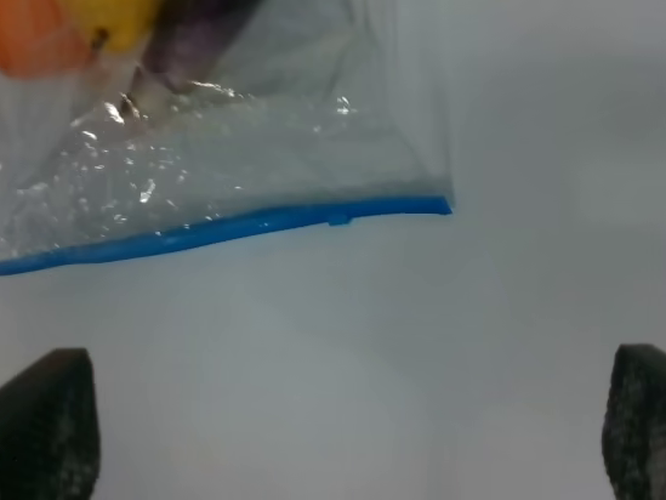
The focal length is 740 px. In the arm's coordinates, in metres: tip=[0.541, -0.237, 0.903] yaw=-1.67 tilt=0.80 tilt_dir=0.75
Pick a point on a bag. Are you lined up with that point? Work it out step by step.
Bag: pixel (218, 147)
Spot straight below the gripper: (613, 336)
Gap right in the picture: about -0.187 m
Gap up in the picture: about 0.085 m
Picture right, in the arm's axes = (cos(yaw), sin(yaw)) = (cos(-1.67), sin(-1.67)) = (-0.099, -0.995)
Picture up, in the arm's axes = (-sin(yaw), cos(yaw)) = (0.995, -0.099)
Move = gap right * picture right + gap up * picture up = -0.187 * (-0.099, -0.995) + 0.085 * (0.995, -0.099) = (0.103, 0.178) m
New position = tip + move = (0.541, -0.237) + (0.103, 0.178) = (0.644, -0.059) m
Distance to move = sqrt(0.103^2 + 0.178^2) = 0.206 m
Lined up (within 0.02 m)? 0.206 >= 0.02, so no
